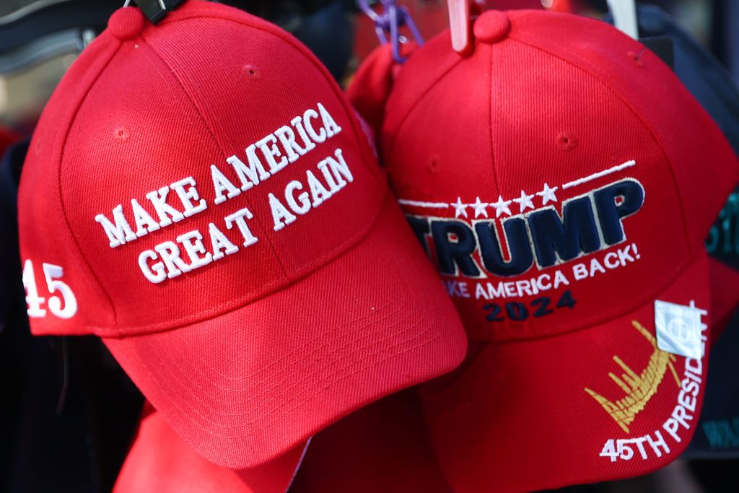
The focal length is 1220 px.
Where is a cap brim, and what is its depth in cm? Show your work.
Location: (302, 351)
Endpoints: (159, 411), (443, 289)
Size in pixels = sqrt((443 - 159)^2 + (411 - 289)^2) = 309 px
True size: about 15.6 cm
Distance = focal length * true size / size in pixels = 1220 * 15.6 / 309 = 61.6 cm
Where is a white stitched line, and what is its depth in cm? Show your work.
Location: (599, 175)
Endpoints: (561, 187), (636, 162)
Size in pixels = sqrt((636 - 561)^2 + (187 - 162)^2) = 79 px
True size: about 4.1 cm
Distance = focal length * true size / size in pixels = 1220 * 4.1 / 79 = 63.3 cm
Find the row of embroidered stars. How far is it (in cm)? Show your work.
Location: (504, 204)
Endpoints: (455, 211), (556, 195)
Size in pixels = sqrt((556 - 455)^2 + (211 - 195)^2) = 102 px
True size: about 5.3 cm
Distance = focal length * true size / size in pixels = 1220 * 5.3 / 102 = 63.4 cm
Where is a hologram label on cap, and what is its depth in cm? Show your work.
Location: (679, 329)
Endpoints: (657, 299), (698, 359)
Size in pixels = sqrt((698 - 657)^2 + (359 - 299)^2) = 73 px
True size: about 4.0 cm
Distance = focal length * true size / size in pixels = 1220 * 4.0 / 73 = 66.8 cm
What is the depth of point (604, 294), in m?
0.660
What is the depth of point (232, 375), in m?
0.613
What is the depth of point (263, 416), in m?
0.597
